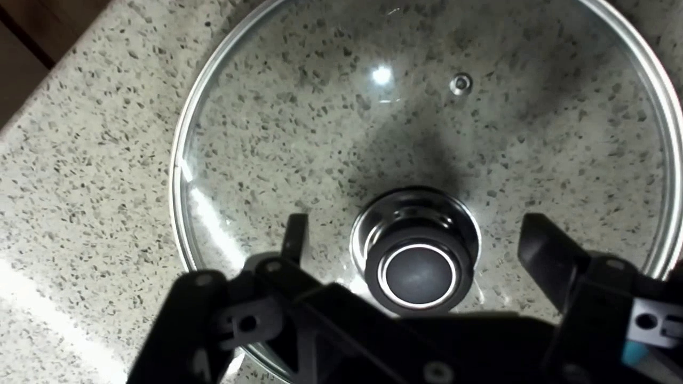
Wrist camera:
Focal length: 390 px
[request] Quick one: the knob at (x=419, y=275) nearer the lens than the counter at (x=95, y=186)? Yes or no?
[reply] Yes
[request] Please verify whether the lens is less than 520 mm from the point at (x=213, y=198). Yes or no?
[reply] Yes
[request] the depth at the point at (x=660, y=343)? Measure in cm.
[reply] Around 11.5 cm.
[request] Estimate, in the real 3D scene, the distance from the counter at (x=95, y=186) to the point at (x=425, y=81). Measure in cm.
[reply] About 19.8 cm, straight-line.
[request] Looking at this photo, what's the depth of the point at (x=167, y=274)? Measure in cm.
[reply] I'd estimate 24.8 cm.
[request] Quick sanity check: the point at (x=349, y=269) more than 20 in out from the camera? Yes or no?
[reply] No
